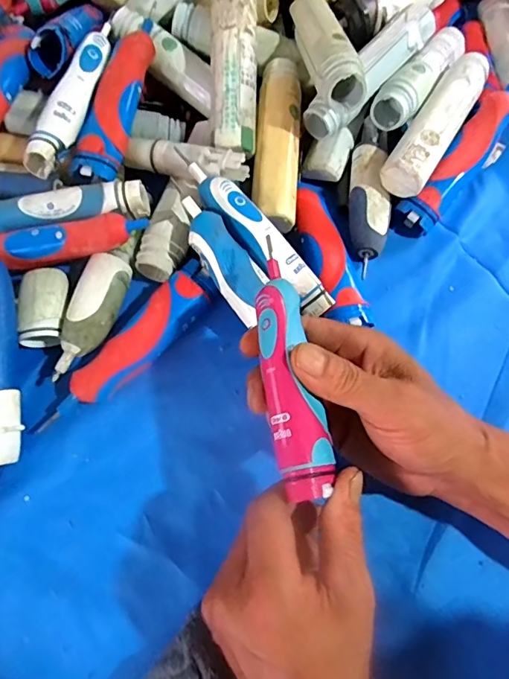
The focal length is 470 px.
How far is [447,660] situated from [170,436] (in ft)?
0.728

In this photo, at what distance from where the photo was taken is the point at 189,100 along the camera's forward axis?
15.86 inches

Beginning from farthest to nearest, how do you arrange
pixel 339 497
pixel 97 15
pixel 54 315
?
pixel 97 15, pixel 54 315, pixel 339 497

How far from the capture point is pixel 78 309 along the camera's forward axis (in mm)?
333

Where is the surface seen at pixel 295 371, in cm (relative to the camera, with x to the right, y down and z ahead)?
(2.2, 1.8, 26.0)

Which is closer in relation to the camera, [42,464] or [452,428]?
[452,428]

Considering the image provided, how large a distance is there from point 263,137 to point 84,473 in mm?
281

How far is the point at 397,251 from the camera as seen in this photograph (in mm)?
390

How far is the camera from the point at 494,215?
0.404 metres

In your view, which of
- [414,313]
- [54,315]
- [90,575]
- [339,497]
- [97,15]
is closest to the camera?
[339,497]

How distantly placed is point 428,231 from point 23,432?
13.54 inches

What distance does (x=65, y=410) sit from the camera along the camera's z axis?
1.068 ft

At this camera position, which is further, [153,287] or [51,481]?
[153,287]

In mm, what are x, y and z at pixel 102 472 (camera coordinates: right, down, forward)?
(-104, 91, 325)

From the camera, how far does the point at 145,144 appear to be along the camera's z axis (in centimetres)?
36.9

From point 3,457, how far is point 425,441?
258mm

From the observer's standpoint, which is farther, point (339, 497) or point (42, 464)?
point (42, 464)

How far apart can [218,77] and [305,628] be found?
0.364 meters

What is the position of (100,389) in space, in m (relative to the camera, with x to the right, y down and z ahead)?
(-0.107, 0.035, 0.329)

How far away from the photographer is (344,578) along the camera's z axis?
0.786 feet

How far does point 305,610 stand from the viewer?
0.224 meters

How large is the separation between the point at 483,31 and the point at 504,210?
19.3cm

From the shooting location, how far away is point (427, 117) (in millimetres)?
369
